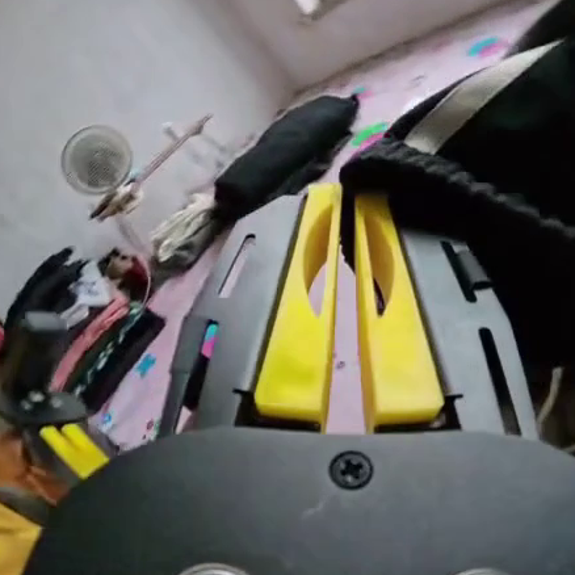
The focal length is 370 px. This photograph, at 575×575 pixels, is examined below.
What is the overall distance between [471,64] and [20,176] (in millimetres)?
2411

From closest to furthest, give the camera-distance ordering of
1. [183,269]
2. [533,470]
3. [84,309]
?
[533,470], [84,309], [183,269]

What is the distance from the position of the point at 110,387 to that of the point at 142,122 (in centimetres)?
174.6

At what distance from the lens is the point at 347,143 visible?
131.5 centimetres

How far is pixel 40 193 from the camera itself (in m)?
1.894

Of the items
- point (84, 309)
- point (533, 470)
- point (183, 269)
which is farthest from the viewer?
point (183, 269)

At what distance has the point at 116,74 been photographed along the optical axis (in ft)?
6.536

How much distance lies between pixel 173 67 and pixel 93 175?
141.2cm

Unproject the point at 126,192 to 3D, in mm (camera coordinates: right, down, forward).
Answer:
(-669, -354, 1413)

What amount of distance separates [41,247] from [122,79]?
1.169m

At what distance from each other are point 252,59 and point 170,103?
80.5cm

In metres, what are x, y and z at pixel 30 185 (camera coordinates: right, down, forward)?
(-1.535, -0.486, 1.854)

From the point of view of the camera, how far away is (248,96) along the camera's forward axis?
255.3 centimetres

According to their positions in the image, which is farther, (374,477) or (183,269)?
(183,269)

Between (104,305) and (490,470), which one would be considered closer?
(490,470)

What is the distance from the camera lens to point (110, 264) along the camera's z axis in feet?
5.575

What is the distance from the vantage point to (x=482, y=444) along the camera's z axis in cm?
5.2

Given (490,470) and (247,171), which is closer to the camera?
(490,470)

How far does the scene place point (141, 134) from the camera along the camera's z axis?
2165 millimetres

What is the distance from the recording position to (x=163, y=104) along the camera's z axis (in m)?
2.209

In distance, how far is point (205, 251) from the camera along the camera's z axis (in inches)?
60.76

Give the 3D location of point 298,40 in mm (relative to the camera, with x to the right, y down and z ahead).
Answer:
(37, -1801, 2295)

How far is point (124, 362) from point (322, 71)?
240.5cm
